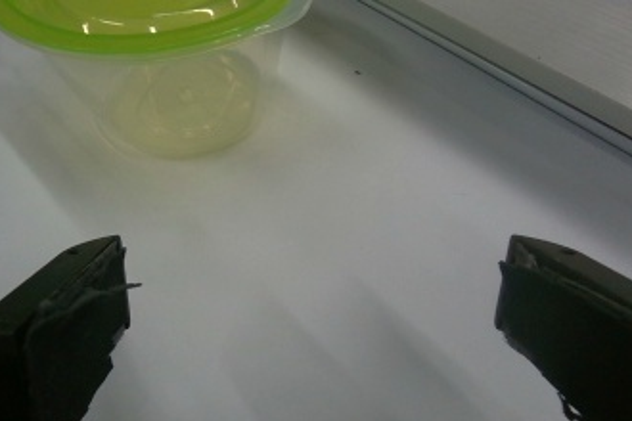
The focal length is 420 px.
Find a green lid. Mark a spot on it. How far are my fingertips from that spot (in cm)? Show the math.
Where the fingertips would meet: pixel (308, 253), depth ≈ 11.2 cm
Green lid: pixel (83, 25), depth ≈ 11.6 cm
Ahead = object depth - fingertip depth = 11.6 - 11.2 = 0.4 cm
Right of the fingertips ≈ -6.2 cm
Down from the fingertips ≈ -6.3 cm
Distance = √(ahead² + right² + down²) = √(0.4² + (-6.2)² + (-6.3)²) = 8.8 cm
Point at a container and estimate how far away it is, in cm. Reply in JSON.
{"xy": [169, 85], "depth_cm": 19.1}
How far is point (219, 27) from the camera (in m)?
0.112
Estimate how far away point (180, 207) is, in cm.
15.7
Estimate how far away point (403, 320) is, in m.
0.132
